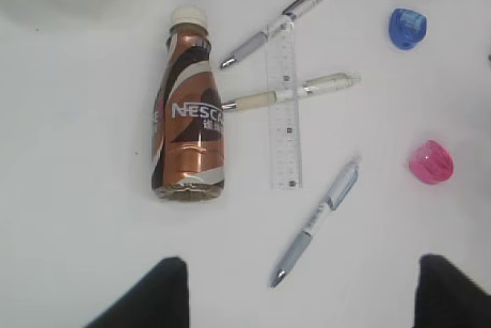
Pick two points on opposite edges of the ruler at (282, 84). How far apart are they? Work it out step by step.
Physical size ≈ 16.5 cm
Opposite edges: (280, 19), (287, 189)
Size in the image = √((287 - 280)² + (189 - 19)²) = 170 px
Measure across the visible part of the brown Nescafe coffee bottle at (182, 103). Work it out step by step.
Physical size ≈ 5.0 cm
Opposite edges: (156, 103), (220, 103)
Size in the image = 220 - 156 = 64 px
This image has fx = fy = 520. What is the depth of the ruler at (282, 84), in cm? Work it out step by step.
Depth = focal length × physical size / size in the image = 520 × 16.5 / 170 = 50.5 cm
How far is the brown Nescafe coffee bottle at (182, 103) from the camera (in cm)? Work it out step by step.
Depth = focal length × physical size / size in the image = 520 × 5.0 / 64 = 40.6 cm
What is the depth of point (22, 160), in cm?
41.8
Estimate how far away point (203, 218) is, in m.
0.45
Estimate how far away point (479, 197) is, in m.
0.53
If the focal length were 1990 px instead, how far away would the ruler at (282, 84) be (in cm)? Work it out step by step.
Depth = focal length × physical size / size in the image = 1990 × 16.5 / 170 = 193.1 cm
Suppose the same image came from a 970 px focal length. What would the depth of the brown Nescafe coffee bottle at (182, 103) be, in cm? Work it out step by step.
Depth = focal length × physical size / size in the image = 970 × 5.0 / 64 = 75.8 cm
